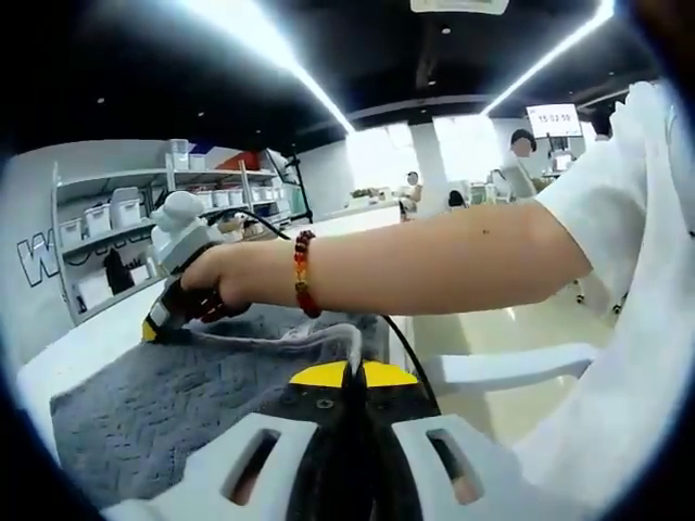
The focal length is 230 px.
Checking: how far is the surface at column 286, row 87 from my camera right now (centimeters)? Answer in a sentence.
The surface at column 286, row 87 sits 258.1 cm from the camera.

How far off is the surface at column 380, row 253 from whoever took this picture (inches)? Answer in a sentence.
The estimated depth of the surface at column 380, row 253 from the camera is 6.6 in.

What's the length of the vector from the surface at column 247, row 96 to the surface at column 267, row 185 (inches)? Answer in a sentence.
A string stretched from the surface at column 247, row 96 to the surface at column 267, row 185 would measure 87.1 in.

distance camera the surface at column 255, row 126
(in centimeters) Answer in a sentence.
The surface at column 255, row 126 lies at roughly 345.8 cm from the camera.

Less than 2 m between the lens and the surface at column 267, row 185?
no

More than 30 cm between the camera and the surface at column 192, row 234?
no

